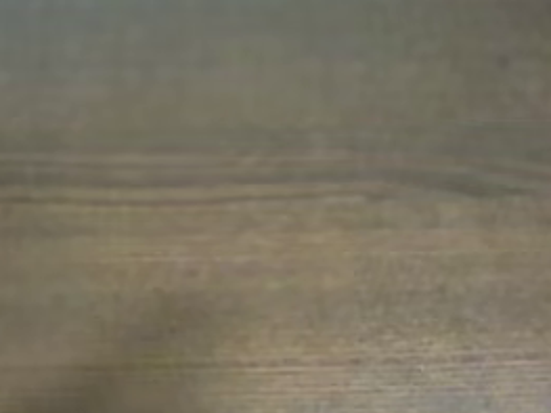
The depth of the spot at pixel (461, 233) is 0.283m.
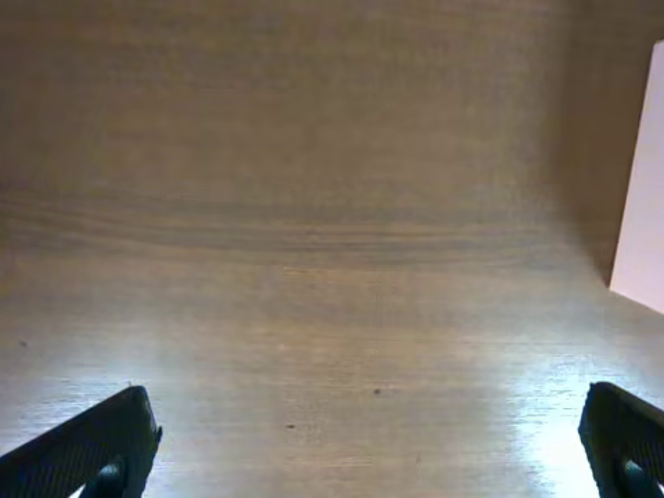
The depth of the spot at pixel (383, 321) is 0.348m.
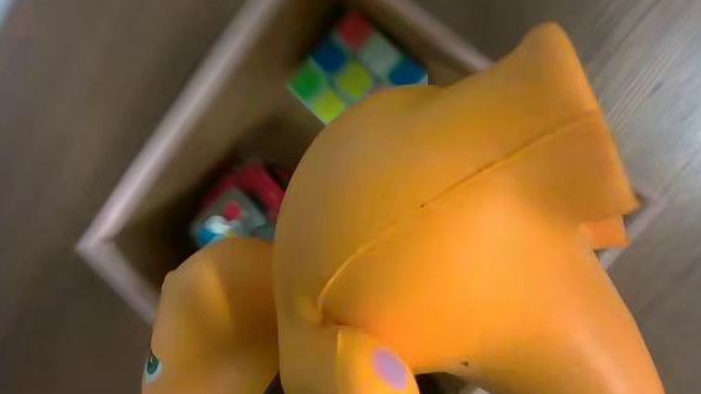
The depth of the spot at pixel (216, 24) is 0.287m.
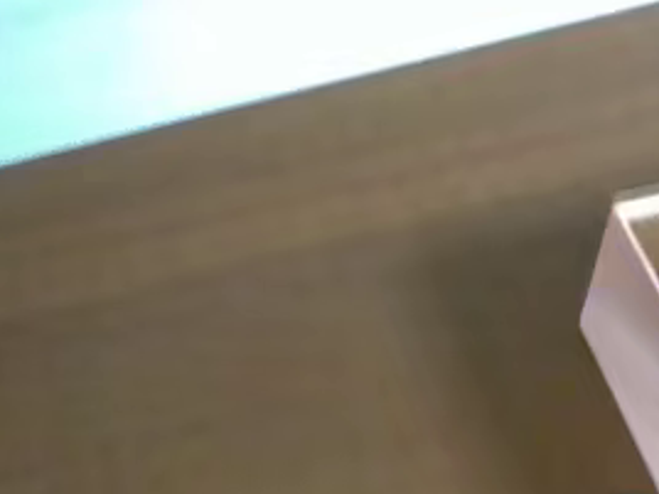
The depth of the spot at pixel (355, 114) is 0.593m.
